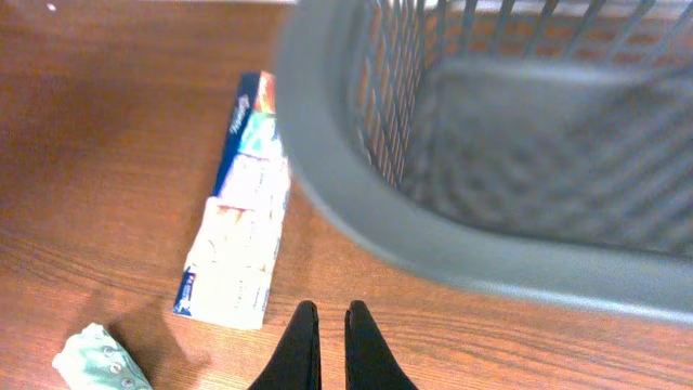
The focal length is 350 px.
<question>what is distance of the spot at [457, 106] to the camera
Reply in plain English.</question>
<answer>The range from the camera to the spot at [457, 106] is 0.374 m.</answer>
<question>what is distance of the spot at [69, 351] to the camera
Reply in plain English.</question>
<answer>The range from the camera to the spot at [69, 351] is 0.327 m.</answer>
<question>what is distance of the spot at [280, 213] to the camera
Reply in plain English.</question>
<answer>The range from the camera to the spot at [280, 213] is 0.380 m.</answer>
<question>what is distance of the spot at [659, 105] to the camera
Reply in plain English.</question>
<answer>The range from the camera to the spot at [659, 105] is 0.347 m.</answer>
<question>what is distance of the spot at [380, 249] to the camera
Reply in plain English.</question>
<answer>The range from the camera to the spot at [380, 249] is 0.091 m.</answer>
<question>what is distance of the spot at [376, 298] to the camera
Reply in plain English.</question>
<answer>The range from the camera to the spot at [376, 298] is 0.354 m.</answer>
